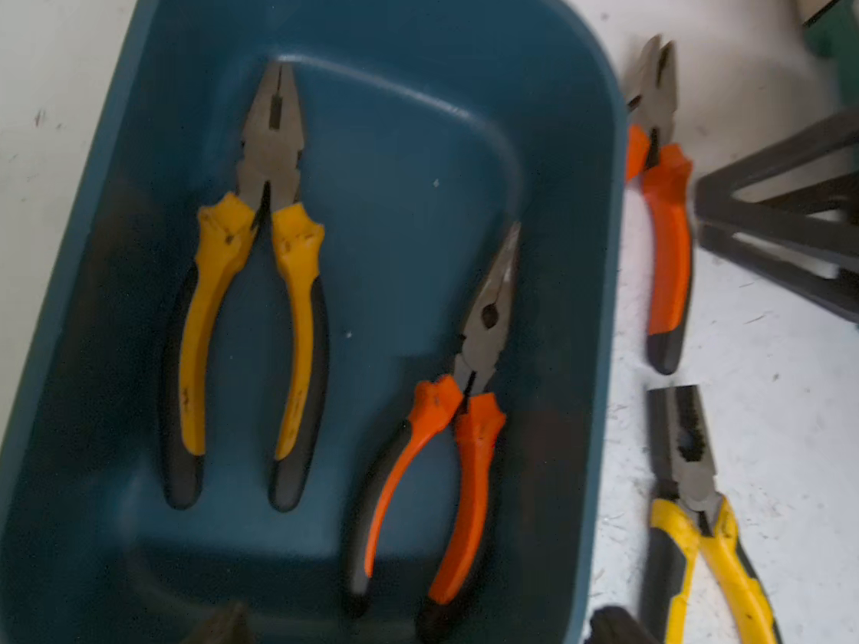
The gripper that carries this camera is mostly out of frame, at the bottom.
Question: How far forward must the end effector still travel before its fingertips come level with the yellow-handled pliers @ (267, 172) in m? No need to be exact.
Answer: 0.14 meters.

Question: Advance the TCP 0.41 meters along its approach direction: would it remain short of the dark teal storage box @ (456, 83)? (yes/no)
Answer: No.

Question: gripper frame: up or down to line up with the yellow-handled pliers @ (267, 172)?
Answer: Up.

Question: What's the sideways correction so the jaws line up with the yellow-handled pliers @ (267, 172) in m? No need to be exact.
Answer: 0.06 meters left.

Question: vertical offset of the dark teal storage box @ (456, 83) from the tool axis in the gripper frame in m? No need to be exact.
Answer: 0.08 meters up.

